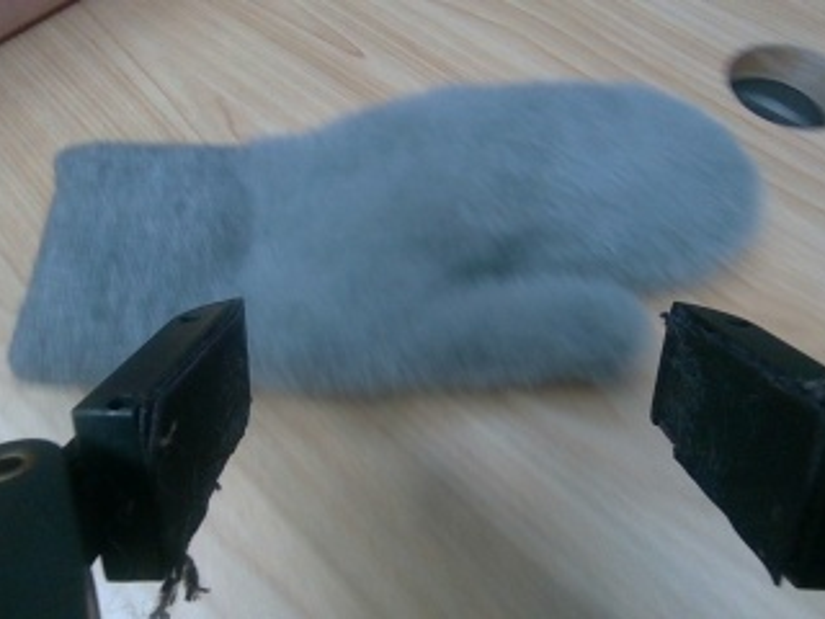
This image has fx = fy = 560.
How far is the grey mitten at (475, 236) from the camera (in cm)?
17.5
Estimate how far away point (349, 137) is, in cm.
18.8
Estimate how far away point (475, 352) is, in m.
0.15
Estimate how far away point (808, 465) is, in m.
0.07
